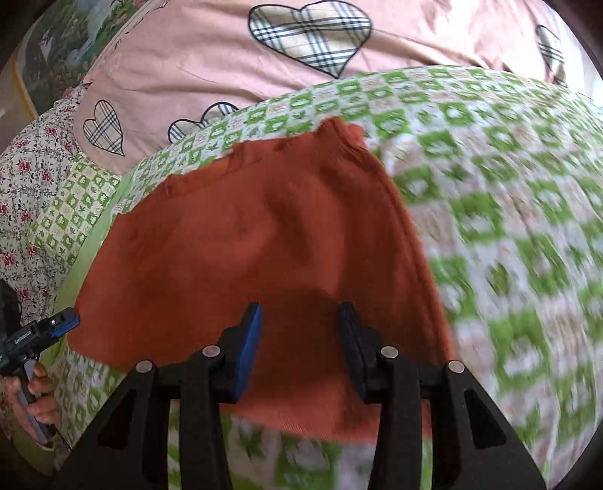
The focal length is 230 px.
point column 345, row 376 distance from lens: 10.5 cm
estimated depth of point column 359, row 54: 28.4 cm
farther one between point column 248, row 145 and point column 488, row 291: point column 248, row 145
camera-to-point column 322, row 184 distance: 18.9 cm
point column 325, row 277 depth value: 14.3 cm
